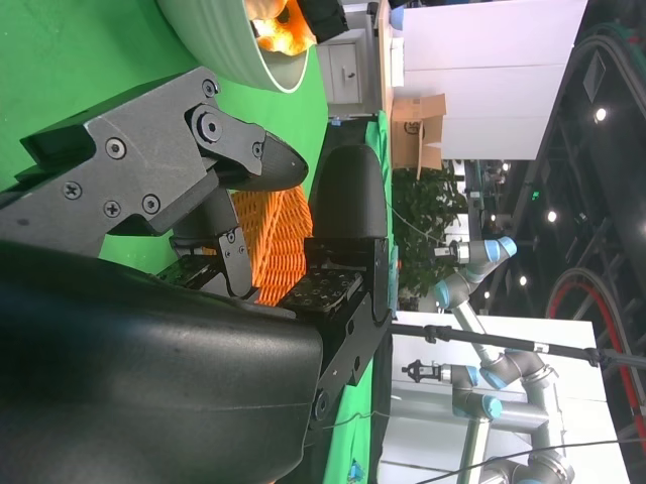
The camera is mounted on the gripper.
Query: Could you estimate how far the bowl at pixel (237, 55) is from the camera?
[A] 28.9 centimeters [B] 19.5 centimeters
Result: A
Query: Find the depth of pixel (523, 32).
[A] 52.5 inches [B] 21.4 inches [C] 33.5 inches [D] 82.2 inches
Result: D
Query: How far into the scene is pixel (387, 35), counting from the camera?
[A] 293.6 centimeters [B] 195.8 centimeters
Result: B
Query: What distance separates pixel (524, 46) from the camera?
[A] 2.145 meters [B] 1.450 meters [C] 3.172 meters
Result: A
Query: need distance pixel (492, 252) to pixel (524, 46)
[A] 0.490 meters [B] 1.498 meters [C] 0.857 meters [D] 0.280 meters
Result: B
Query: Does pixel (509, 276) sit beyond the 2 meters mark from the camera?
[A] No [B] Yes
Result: B
